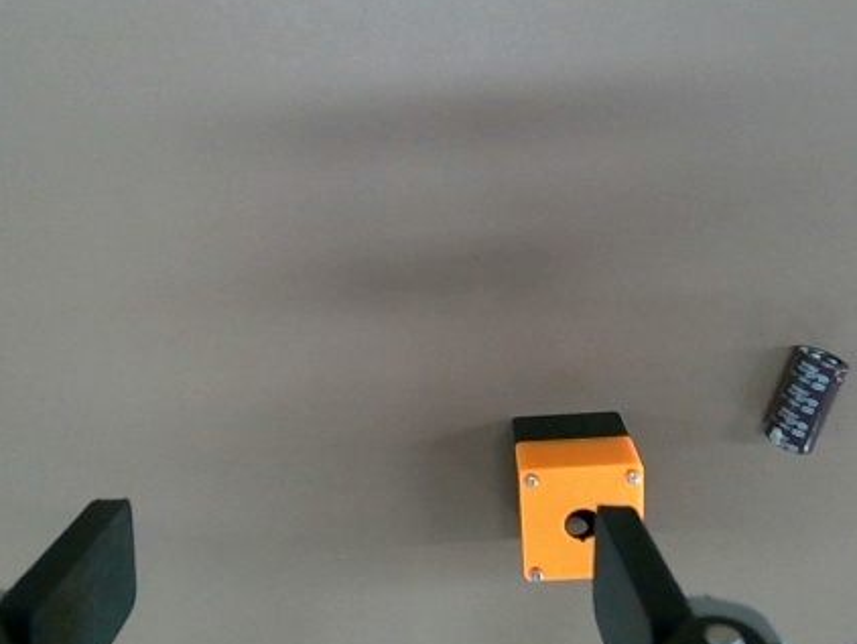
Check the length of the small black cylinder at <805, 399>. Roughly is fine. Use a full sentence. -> In the real world, the longest dimension of the small black cylinder at <805, 399> is about 7 centimeters.
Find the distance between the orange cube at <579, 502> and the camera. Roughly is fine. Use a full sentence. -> The orange cube at <579, 502> appears at a camera distance of 46 centimeters.
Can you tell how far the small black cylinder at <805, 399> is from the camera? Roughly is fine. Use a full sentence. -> The photo places the small black cylinder at <805, 399> at a depth of 48 centimeters.
